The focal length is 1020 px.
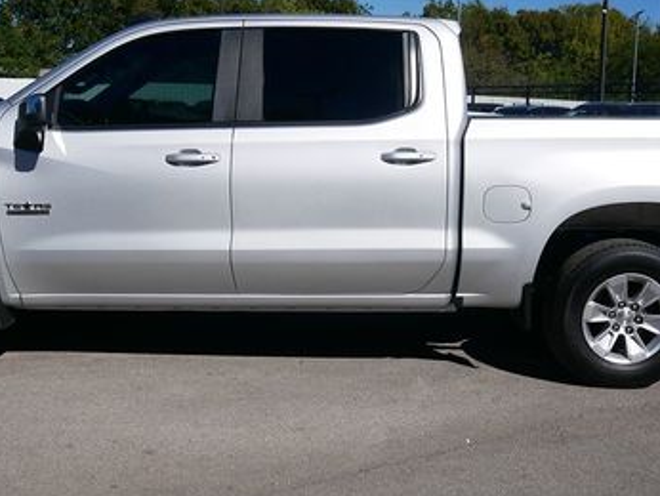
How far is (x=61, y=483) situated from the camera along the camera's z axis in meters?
4.37

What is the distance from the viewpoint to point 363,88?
235 inches

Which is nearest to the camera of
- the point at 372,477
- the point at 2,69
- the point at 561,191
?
the point at 372,477

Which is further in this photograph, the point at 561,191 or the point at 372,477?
the point at 561,191

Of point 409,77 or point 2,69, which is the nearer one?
point 409,77

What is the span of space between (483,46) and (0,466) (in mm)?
68916

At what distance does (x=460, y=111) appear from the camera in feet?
19.4

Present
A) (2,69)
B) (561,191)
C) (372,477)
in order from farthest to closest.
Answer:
(2,69)
(561,191)
(372,477)

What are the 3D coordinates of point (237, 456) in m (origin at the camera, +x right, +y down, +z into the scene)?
(-0.43, 0.98, 4.75)

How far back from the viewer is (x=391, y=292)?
5.98m

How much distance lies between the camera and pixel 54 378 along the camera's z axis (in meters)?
5.98

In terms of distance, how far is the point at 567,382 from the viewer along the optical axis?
6105 mm

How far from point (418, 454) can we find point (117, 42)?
9.80ft

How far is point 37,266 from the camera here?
592 centimetres

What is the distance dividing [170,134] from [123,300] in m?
1.02

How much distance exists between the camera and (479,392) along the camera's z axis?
19.2ft

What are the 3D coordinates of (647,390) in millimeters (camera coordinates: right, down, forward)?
(1848, 828, 5990)

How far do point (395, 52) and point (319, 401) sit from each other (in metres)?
2.08

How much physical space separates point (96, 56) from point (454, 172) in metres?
2.19

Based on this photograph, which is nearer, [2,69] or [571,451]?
[571,451]

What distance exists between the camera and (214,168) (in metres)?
5.81

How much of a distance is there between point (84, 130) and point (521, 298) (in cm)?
272

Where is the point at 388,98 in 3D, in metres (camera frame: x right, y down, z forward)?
(0.34, -0.87, 5.94)
